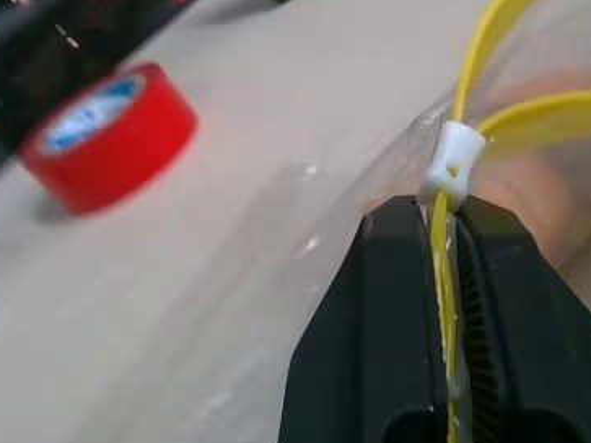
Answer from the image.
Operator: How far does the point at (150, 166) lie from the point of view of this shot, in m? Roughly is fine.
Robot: 0.42 m.
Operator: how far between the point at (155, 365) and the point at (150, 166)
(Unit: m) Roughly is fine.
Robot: 0.18 m.
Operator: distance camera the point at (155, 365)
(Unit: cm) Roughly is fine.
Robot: 27 cm.
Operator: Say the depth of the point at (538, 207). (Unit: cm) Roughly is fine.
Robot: 18 cm.
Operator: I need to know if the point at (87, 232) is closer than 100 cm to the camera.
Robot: Yes.
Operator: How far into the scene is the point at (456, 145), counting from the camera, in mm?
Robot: 94 mm.
